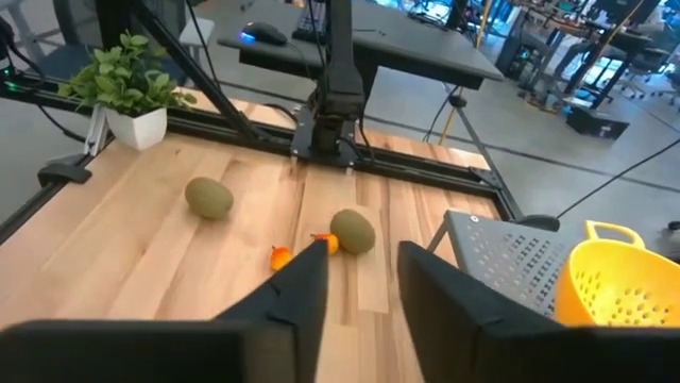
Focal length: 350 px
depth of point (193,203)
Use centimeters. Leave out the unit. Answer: 48.2
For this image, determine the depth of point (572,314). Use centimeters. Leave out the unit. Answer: 22.7
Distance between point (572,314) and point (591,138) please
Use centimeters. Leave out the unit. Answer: 448.7
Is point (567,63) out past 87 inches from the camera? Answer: Yes
